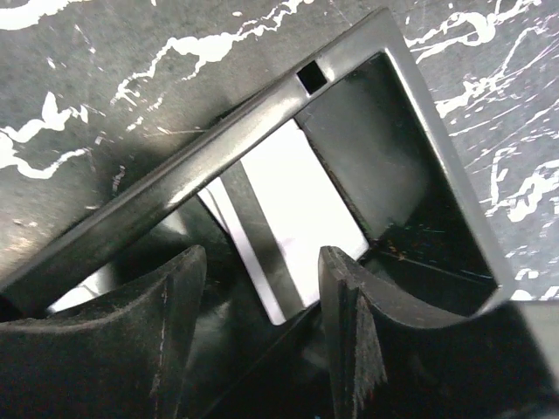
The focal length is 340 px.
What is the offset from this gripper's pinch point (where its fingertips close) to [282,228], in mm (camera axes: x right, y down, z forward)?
(9, -9, 24)

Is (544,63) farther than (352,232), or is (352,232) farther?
(544,63)

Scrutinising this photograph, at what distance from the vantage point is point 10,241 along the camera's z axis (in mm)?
133

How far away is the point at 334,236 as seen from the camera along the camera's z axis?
0.186 m

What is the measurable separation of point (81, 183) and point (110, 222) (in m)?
0.080

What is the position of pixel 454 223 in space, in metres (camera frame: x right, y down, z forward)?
(0.066, 0.004, 0.128)

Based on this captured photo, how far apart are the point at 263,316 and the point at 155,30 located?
0.142 meters

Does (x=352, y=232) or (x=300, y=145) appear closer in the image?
(x=300, y=145)

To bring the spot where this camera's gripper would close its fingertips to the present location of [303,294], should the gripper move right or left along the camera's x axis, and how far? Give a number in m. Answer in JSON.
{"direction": "right", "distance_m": 0.021}

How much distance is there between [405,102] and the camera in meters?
0.107

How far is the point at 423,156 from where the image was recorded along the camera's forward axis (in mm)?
118

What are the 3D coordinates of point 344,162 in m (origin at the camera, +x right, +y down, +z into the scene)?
(0.031, -0.024, 0.164)

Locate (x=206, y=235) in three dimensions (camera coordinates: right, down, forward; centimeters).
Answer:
(-3.5, 1.1, 16.2)

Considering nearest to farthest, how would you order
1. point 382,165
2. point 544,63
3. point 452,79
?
point 382,165 → point 452,79 → point 544,63

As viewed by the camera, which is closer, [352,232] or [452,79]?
[352,232]

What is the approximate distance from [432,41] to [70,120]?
201 mm

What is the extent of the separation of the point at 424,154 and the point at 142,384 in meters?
0.106

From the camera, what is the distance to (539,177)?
261 mm

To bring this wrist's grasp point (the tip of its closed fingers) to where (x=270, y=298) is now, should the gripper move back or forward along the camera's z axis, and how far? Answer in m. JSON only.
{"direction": "forward", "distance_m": 0.028}

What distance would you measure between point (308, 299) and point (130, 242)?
0.124 meters

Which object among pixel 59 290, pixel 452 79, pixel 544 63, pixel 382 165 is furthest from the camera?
pixel 544 63

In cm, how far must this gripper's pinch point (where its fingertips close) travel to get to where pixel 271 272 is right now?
3.0

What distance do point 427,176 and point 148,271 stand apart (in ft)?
0.401

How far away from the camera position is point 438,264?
15.3 cm

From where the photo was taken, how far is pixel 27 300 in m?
0.071

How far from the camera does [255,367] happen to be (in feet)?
0.570

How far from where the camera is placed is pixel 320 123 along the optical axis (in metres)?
0.154
